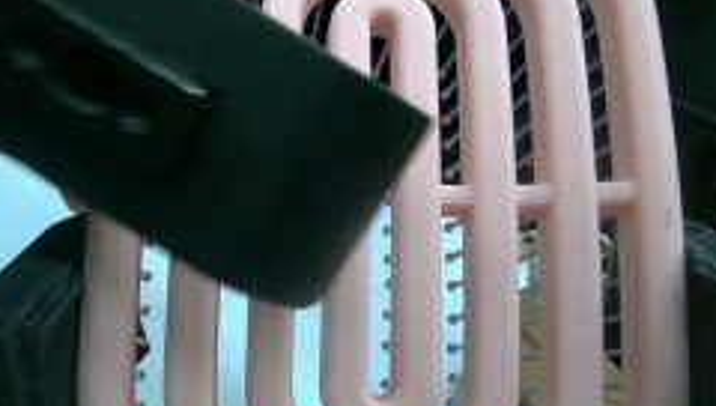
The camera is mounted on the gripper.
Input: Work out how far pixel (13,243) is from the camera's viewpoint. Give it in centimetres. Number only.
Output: 31.0
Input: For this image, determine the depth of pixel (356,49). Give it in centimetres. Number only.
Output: 8.3
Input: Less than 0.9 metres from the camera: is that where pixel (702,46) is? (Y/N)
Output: N
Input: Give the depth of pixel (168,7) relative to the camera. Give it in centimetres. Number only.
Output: 5.5
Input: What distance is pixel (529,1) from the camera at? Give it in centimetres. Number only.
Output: 8.7
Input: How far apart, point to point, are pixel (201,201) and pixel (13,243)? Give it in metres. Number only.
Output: 0.298
